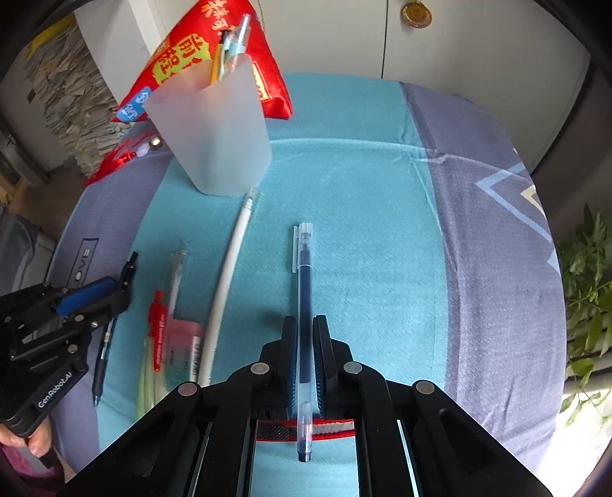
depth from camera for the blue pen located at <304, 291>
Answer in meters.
Somewhere near 0.135 m.
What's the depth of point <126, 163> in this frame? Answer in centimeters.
The camera is 22.2 cm from point <126, 163>.
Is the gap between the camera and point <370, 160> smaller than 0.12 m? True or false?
False
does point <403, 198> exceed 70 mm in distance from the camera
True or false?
True
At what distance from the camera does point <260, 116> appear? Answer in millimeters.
Roughly 143 mm from the viewpoint.
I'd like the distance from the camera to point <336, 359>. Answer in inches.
Its depth is about 3.3 in.
